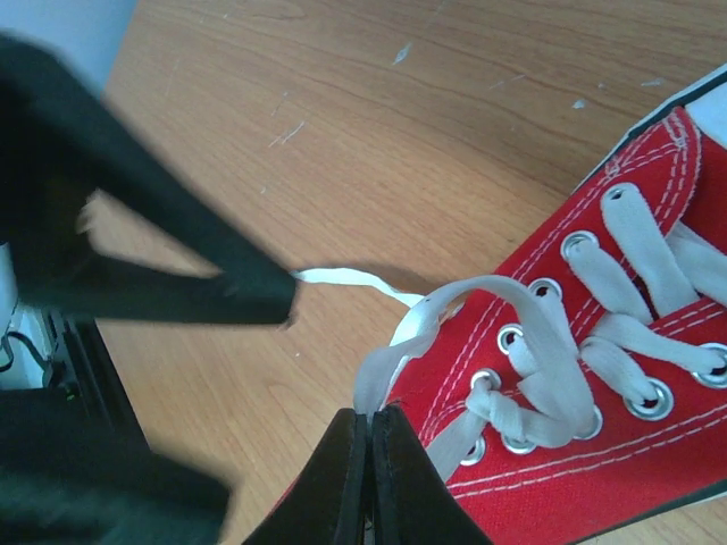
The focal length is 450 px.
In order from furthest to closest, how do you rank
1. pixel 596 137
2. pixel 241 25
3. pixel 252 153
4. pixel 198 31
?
pixel 198 31, pixel 241 25, pixel 252 153, pixel 596 137

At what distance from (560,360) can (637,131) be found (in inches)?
2.73

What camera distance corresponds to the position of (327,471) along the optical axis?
0.06 meters

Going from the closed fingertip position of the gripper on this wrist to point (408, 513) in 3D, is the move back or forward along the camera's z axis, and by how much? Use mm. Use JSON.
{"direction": "back", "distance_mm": 41}

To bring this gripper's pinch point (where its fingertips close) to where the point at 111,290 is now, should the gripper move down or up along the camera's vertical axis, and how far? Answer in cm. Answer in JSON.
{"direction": "up", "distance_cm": 2.9}

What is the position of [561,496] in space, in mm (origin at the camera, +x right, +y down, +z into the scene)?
(49, 56, 110)

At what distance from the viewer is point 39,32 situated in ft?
1.64

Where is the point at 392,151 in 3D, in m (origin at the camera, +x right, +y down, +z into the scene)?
(0.015, -0.062, 0.228)

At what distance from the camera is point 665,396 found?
103 millimetres

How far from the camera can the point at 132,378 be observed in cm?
36.6

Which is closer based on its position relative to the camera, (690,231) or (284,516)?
(284,516)

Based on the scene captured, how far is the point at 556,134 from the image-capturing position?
0.577 ft

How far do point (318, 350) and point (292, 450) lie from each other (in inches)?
2.23

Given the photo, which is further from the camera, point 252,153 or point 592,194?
point 252,153

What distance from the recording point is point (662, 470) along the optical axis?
4.12 inches

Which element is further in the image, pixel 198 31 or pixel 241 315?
pixel 198 31

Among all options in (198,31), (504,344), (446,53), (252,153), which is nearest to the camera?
(504,344)

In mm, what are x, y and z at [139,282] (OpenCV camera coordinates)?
(-57, 3, 112)

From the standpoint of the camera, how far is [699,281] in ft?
0.34

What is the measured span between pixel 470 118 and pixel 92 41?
540 mm

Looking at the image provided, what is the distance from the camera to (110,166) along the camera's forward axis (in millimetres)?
90

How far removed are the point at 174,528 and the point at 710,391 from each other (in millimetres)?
112

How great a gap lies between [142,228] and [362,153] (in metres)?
0.25

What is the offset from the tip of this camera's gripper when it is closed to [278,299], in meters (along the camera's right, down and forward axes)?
(-0.021, -0.027, 0.009)

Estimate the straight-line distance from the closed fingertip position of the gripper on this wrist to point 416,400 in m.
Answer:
0.05

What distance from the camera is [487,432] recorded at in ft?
0.40

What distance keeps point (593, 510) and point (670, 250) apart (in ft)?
0.22
